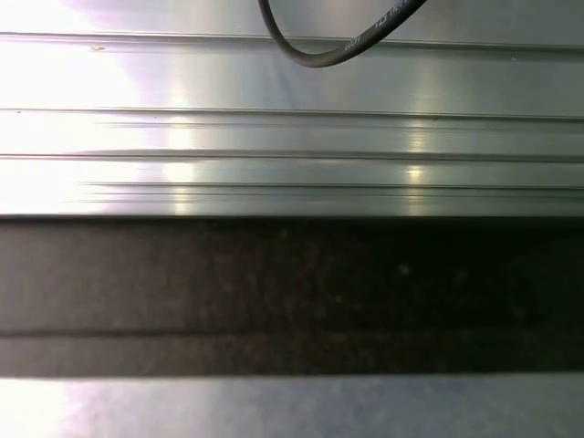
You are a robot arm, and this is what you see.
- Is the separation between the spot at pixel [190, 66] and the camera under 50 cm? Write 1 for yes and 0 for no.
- 1
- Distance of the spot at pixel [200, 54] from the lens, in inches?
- It's about 8.2 in away.
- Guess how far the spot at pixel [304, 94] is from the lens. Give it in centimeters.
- 22.3 cm, roughly.
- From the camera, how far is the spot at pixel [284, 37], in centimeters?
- About 20.3 cm.
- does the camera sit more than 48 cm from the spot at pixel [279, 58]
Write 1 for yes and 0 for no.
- 0
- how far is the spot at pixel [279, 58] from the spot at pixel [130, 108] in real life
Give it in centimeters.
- The distance is about 9.5 cm.
